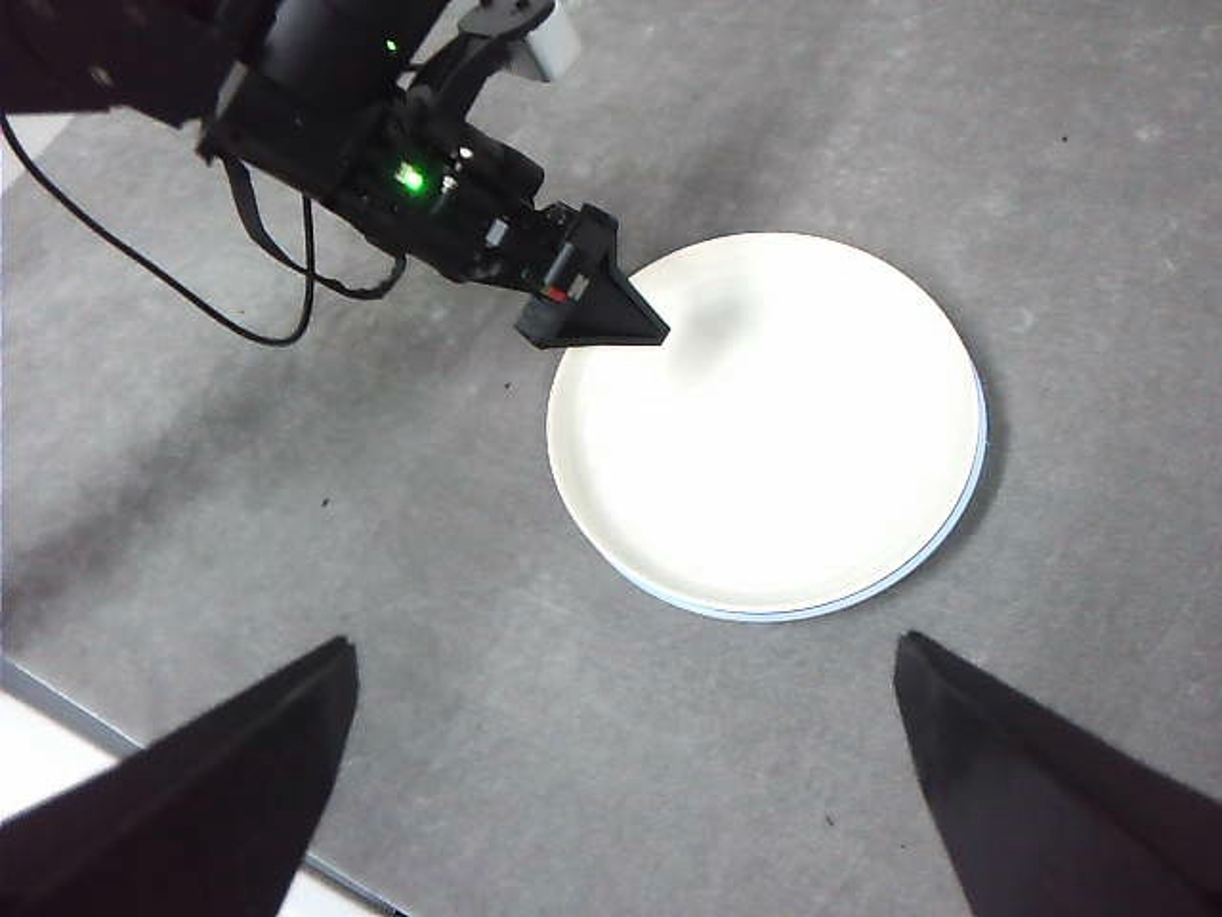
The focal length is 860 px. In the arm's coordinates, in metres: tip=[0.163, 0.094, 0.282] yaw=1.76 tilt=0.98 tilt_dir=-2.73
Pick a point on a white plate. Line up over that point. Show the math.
White plate: at (764, 423)
Where the gripper would land: (830, 887)
Error right in the image ≈ -0.006 m
Error up in the image ≈ 0.209 m
Image right, in the arm's axes = (cos(yaw), sin(yaw)) = (cos(1.76), sin(1.76)) = (-0.188, 0.982)
Image up, in the arm's axes = (-sin(yaw), cos(yaw)) = (-0.982, -0.188)
Move = error right * image right + error up * image up = -0.006 * (-0.188, 0.982) + 0.209 * (-0.982, -0.188) = (-0.204, -0.045) m
New position = tip + move = (0.163, 0.094) + (-0.204, -0.045) = (-0.041, 0.049) m
Length of the move = sqrt((-0.204)^2 + (-0.045)^2) = 0.209 m
Lined up already (within 0.02 m)? 0.209 >= 0.02, so no
